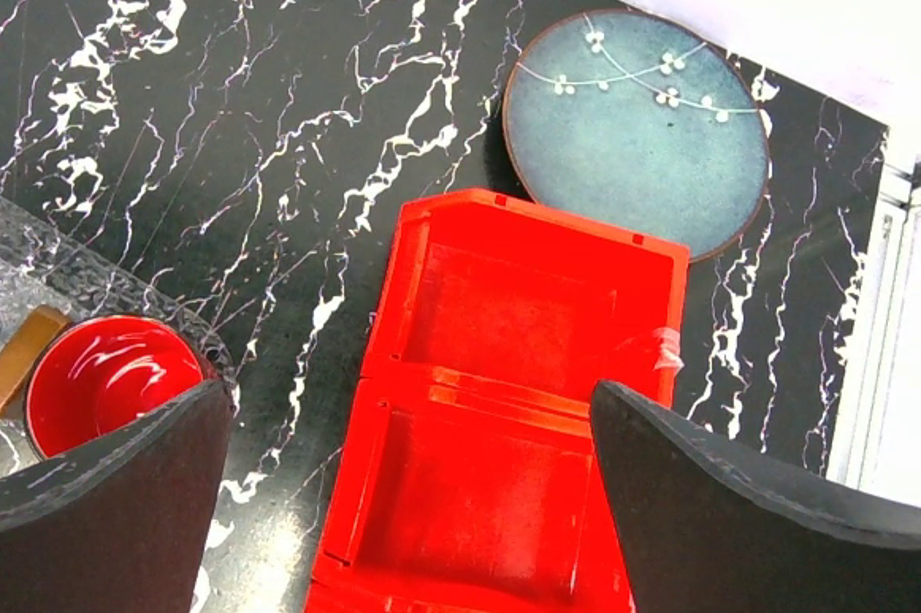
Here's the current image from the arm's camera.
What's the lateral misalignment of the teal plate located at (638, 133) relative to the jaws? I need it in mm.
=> Right 174 mm.
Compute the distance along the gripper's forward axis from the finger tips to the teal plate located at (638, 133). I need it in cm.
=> 34.1 cm.
